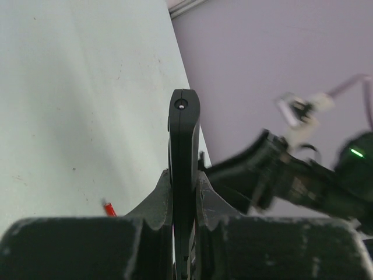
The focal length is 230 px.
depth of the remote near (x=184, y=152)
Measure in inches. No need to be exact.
roughly 4 inches
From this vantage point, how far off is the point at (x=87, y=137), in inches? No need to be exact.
roughly 14 inches
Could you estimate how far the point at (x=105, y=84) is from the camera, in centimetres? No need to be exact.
roughly 41 centimetres
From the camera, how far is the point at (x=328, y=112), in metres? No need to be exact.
roughly 0.69 metres
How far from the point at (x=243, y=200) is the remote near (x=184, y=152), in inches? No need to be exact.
roughly 9 inches
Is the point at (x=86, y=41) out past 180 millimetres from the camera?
yes
